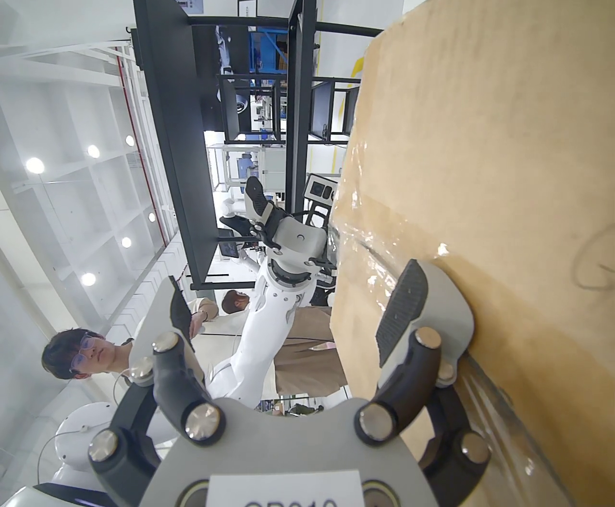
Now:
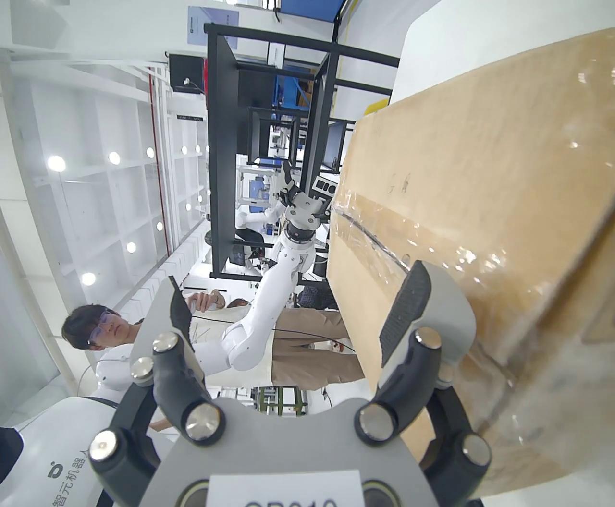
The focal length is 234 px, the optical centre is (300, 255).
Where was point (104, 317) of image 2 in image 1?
[84, 342]
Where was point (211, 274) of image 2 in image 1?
[192, 286]
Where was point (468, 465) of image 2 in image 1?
on the gripper
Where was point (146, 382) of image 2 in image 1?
on the gripper
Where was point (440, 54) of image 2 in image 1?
out of view
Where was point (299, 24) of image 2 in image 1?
out of view
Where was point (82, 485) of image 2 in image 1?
out of view
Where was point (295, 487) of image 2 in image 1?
on the gripper
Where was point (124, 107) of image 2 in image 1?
[95, 95]
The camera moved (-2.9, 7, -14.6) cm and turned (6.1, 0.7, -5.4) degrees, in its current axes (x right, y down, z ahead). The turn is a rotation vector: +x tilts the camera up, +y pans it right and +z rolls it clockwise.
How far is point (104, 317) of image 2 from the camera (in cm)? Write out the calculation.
Same point in image 1: (84, 342)
Lens distortion: too large to triangulate
Estimated depth ≈ 95.3 cm
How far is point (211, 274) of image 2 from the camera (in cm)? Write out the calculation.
Same point in image 1: (192, 286)
Lens distortion: small
With the camera's turn undone = (192, 286) rotated by (-6.1, -0.7, 5.4) degrees = (183, 301)
Disparity in x = 183 − 211 = -28 px
Pixels from centre = 183 − 300 = -117 px
Depth = (focal length × move right − pixels from centre × move ahead) ÷ disparity = (234 × (-2.9) − (-117) × (-14.6)) ÷ (-28) = (-678.6 − 1708.2) ÷ (-28) = -2386.8 ÷ (-28) = 85.2 cm
